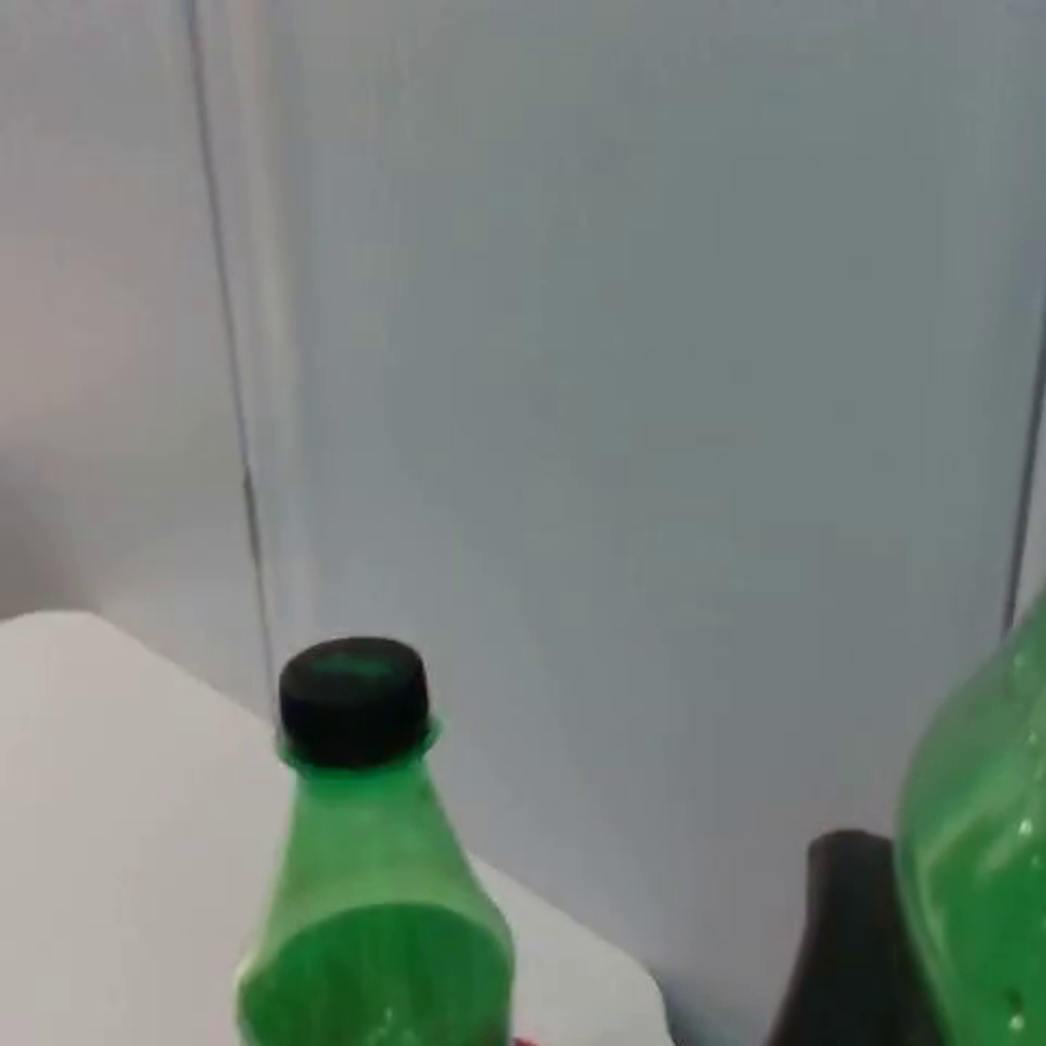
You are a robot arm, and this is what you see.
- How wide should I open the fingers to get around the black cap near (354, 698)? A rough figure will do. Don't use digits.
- three centimetres
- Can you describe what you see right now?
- I see a green bottle with a black cap by a white surface, part of another shiny green object and a dark object at the lower right, and pale grey panels behind them.
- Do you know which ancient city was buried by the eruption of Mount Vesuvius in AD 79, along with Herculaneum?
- Pompeii was buried along with Herculaneum when Mount Vesuvius erupted in AD 79.
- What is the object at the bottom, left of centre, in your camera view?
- A green bottle with a black cap
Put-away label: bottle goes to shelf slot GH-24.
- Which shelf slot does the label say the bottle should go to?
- The bottle should go to shelf slot GH-24.
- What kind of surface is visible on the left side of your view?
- A plain white flat surface
